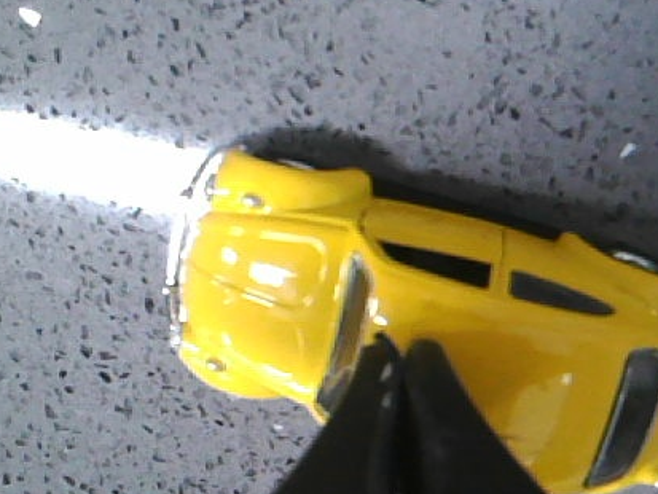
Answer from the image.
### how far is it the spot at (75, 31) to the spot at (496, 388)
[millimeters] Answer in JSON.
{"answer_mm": 112}

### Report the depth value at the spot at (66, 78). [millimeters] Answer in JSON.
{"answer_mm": 169}

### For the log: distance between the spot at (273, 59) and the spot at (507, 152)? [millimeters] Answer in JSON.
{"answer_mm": 51}

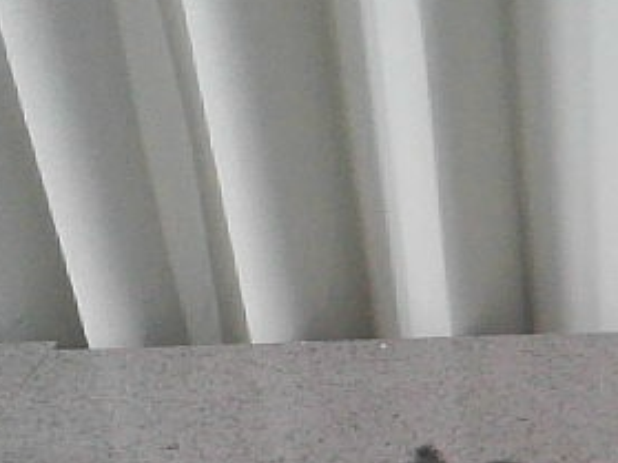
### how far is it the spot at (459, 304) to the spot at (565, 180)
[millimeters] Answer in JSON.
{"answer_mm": 115}

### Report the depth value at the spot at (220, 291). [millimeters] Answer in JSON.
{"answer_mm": 807}

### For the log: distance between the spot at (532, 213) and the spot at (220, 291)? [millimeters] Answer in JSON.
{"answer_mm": 238}

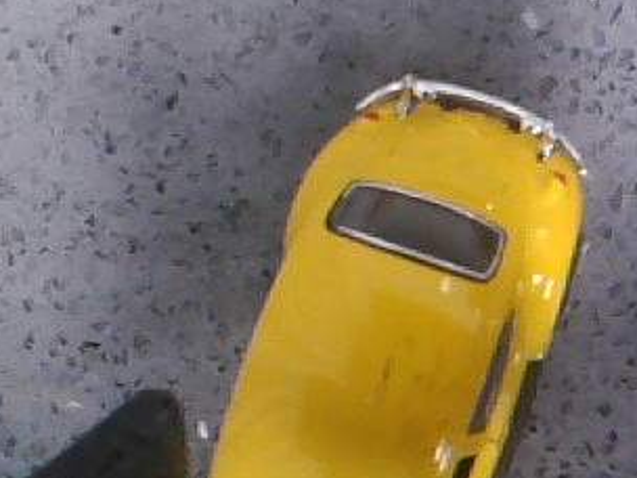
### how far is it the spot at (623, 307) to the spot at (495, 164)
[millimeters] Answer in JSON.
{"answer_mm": 40}

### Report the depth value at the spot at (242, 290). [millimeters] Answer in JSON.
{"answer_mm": 190}

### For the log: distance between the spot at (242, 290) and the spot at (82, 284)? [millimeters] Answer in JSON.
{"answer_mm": 31}

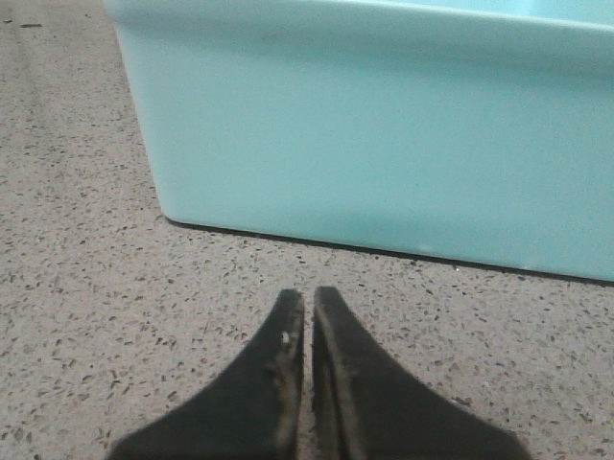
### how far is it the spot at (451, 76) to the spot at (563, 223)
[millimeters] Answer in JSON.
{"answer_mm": 77}

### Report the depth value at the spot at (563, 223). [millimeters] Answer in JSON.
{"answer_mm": 183}

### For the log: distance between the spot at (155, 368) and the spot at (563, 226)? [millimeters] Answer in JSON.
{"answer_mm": 158}

